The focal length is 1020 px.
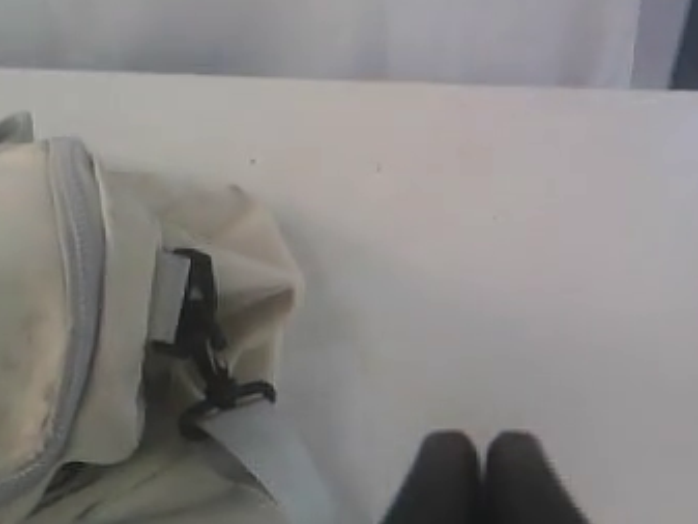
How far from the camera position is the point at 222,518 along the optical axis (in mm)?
485

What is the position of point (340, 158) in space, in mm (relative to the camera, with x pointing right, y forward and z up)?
(-6, 716, 72)

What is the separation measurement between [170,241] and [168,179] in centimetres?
18.9

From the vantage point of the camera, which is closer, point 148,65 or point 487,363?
point 487,363

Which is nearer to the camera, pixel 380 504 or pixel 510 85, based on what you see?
pixel 380 504

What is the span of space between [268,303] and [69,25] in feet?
1.28

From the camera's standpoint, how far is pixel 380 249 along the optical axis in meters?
0.64

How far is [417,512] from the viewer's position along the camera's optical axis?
0.316ft

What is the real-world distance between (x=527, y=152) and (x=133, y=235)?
35.9 centimetres

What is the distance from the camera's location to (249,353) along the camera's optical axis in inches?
20.27

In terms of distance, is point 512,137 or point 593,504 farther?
point 512,137

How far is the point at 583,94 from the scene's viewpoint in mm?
795

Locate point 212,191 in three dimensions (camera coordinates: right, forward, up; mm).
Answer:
(-81, 625, 42)

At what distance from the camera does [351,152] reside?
2.364ft

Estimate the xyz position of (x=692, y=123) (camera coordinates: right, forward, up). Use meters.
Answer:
(0.265, 0.767, 0.107)

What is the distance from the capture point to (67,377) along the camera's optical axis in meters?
0.43

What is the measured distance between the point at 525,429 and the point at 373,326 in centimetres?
11.0

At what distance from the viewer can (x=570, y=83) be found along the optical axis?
0.84 metres

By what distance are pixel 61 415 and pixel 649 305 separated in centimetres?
34.7

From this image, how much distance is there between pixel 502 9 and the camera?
79.9cm

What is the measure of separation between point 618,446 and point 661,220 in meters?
0.21
